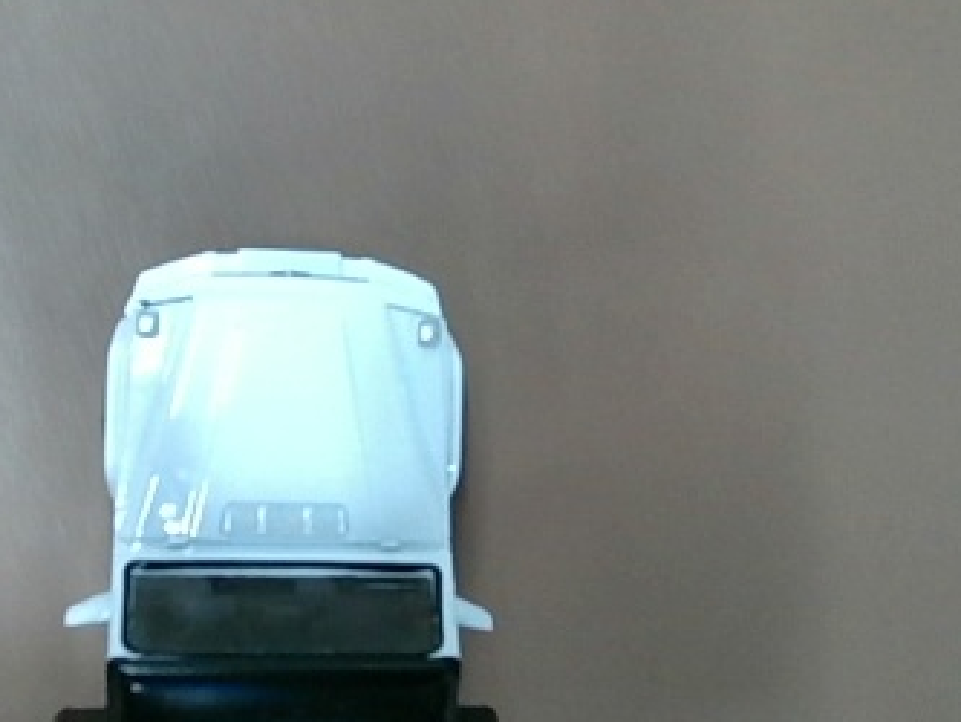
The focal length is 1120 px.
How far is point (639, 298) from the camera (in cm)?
18.6
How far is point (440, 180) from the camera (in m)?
0.18
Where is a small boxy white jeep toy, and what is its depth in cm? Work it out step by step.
Position in the image: (284, 454)
Edge pixels: (275, 252), (278, 653)
Span in pixels = sqrt((278 - 275)^2 + (653 - 252)^2) = 401 px
True span: about 5.4 cm
Distance = focal length * true span / span in pixels = 1120 * 5.4 / 401 = 15.1 cm
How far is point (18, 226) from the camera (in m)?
0.18
